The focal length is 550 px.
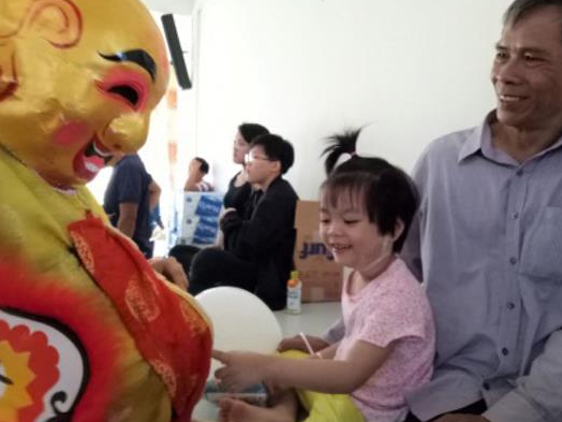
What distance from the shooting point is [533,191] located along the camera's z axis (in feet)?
3.07

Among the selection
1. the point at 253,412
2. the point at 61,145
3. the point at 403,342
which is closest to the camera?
the point at 61,145

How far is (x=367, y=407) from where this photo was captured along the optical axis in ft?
3.44

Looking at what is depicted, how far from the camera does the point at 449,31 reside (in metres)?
1.54

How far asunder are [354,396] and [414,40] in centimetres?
112

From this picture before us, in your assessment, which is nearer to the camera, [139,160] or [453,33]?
[453,33]

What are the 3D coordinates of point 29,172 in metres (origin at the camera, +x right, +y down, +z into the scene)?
(-0.31, -0.05, 0.68)

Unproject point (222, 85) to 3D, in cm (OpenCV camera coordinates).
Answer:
(-43, -92, 406)

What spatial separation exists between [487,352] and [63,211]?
2.39 feet

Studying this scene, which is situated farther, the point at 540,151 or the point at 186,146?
the point at 186,146

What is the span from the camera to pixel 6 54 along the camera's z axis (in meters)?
0.64

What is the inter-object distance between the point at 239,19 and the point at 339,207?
2839mm

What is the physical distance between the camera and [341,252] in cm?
107

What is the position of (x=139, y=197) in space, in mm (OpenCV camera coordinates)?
(-652, -65, 2555)

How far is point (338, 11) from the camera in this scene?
220 centimetres

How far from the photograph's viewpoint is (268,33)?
10.00 ft

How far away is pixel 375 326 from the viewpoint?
97 cm

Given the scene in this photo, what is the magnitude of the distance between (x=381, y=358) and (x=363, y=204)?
281 mm

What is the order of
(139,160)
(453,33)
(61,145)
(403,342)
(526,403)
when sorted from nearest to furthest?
(61,145) → (526,403) → (403,342) → (453,33) → (139,160)

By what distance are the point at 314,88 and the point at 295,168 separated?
0.45m

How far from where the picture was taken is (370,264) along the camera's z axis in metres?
1.08

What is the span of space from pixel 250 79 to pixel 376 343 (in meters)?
2.67

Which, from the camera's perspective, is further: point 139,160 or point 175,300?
point 139,160
